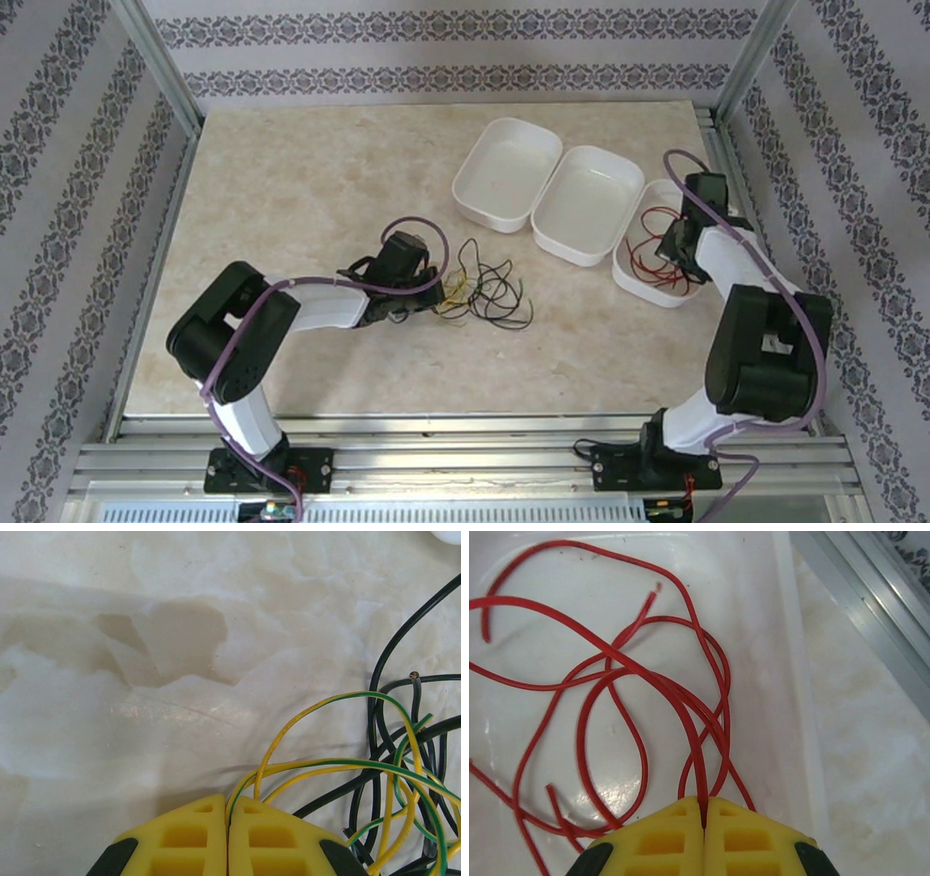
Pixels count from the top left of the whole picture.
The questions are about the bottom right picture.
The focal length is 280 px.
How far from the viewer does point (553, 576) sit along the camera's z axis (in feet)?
0.497

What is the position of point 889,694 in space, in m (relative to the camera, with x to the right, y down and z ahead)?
(0.107, -0.007, 0.157)

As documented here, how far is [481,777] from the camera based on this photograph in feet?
0.465

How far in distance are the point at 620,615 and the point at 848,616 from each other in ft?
0.415

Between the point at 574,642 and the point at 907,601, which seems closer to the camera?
the point at 574,642

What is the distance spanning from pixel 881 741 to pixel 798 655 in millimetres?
103

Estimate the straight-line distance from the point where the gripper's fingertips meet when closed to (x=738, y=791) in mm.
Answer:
58

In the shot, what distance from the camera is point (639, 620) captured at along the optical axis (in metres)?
0.151

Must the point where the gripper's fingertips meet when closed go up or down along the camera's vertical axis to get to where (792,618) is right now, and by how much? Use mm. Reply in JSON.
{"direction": "up", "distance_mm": 64}

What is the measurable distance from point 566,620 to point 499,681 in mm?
48

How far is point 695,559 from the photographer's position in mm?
149

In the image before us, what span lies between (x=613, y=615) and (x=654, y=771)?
0.086 meters

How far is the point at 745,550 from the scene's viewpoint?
0.119 meters

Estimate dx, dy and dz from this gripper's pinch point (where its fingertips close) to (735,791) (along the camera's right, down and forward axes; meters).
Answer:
(0.018, 0.009, 0.054)

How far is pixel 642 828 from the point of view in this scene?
71 millimetres

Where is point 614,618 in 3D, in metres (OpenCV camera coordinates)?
(-0.046, -0.047, 0.151)

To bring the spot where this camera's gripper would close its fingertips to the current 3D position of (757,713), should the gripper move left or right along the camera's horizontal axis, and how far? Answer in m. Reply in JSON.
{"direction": "right", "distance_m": 0.028}

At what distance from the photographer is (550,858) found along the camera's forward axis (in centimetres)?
14.5

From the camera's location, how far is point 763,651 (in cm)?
12.4

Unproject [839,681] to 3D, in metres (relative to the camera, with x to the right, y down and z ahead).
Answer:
(0.078, -0.014, 0.157)

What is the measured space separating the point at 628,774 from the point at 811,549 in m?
0.179

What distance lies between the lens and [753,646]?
0.131 m

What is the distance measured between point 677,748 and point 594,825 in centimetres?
5.9

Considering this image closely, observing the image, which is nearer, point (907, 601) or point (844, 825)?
point (844, 825)
